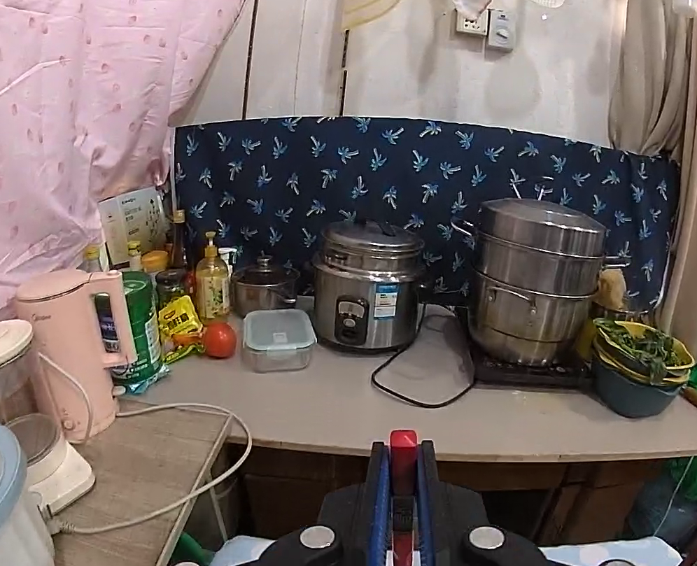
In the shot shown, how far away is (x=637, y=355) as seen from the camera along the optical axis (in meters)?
0.680

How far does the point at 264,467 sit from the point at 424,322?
0.573 meters

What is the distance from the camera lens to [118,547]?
0.392m

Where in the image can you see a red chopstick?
(403, 560)

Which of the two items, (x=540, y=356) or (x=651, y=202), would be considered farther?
(x=651, y=202)

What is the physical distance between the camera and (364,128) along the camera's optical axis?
1069 mm

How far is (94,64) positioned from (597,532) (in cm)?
166.4

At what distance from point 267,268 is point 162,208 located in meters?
0.373

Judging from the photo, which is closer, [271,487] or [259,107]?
[271,487]

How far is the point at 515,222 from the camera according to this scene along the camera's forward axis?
2.557ft

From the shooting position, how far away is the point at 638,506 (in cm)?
88.6

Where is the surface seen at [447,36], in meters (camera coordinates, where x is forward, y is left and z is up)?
(1.076, -0.257, 0.721)

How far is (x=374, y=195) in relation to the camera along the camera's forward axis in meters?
1.127

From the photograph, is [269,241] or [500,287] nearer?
[500,287]

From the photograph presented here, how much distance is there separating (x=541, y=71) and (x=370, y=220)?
68.5cm

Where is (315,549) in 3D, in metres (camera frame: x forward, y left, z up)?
(0.067, 0.007, -0.047)

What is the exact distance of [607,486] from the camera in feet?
2.563

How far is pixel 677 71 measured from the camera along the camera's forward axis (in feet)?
2.778
